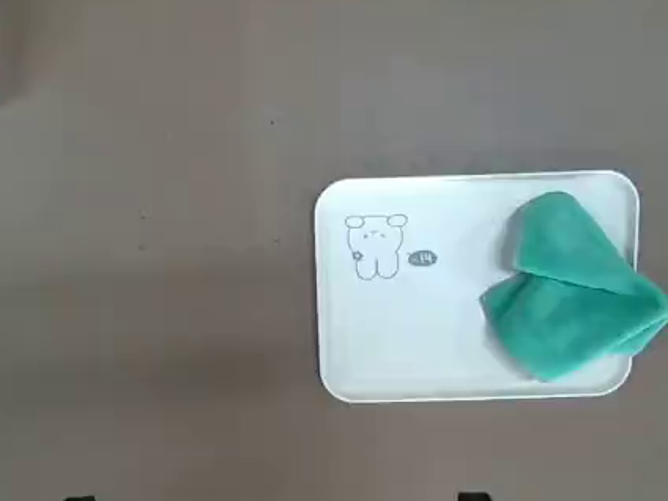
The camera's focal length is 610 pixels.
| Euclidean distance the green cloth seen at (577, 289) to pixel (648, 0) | 27 cm |
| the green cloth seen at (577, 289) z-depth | 56 cm |
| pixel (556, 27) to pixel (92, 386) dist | 57 cm |
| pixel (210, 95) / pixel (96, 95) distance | 11 cm |
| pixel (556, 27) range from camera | 57 cm |
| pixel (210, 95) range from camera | 58 cm |
